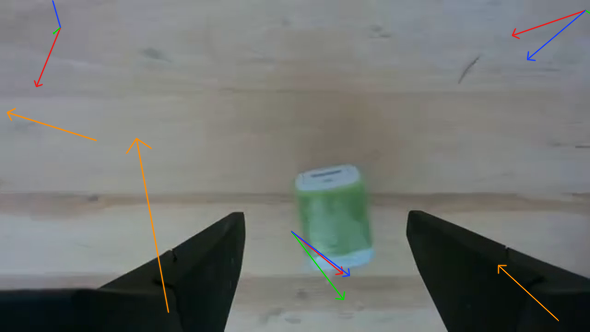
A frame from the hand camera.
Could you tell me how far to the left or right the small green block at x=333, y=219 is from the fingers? 0.6 centimeters to the right, approximately.
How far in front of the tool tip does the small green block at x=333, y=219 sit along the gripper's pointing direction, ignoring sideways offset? Looks like 1.7 centimeters.
